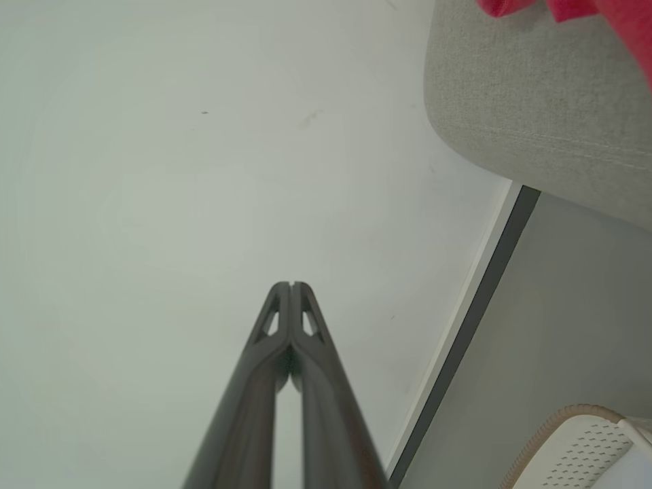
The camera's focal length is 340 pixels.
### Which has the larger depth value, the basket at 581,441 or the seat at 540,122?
My answer is the basket.

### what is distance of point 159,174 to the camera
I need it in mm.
Roughly 515 millimeters from the viewpoint.

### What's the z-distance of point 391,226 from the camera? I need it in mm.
That's 612 millimeters.

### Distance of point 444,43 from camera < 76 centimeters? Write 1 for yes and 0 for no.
1

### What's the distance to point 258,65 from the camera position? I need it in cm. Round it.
Around 49 centimeters.

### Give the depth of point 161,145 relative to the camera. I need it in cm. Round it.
It's roughly 50 centimeters from the lens.

